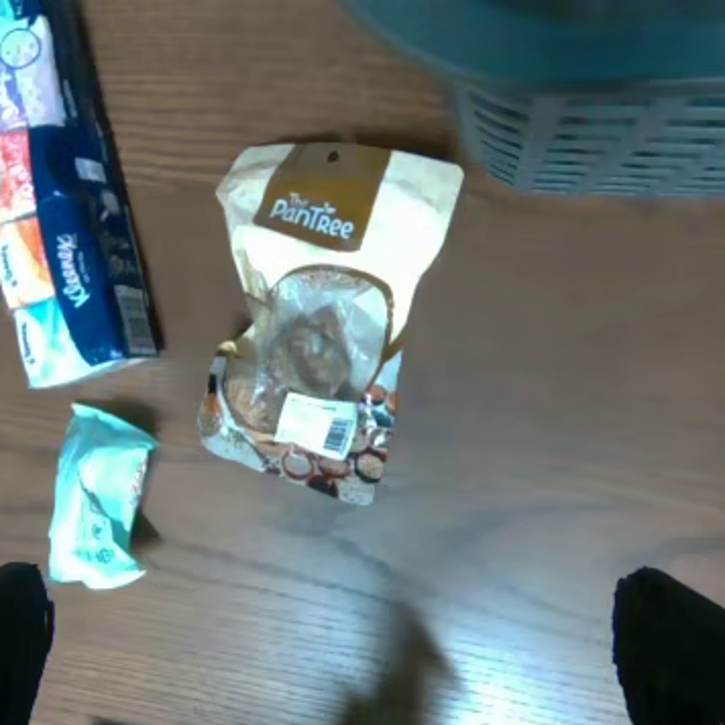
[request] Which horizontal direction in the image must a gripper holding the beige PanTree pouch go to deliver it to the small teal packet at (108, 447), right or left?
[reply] left
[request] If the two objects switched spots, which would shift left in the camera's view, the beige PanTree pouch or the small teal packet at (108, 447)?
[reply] the beige PanTree pouch
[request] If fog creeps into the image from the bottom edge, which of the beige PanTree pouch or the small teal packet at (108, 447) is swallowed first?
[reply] the small teal packet
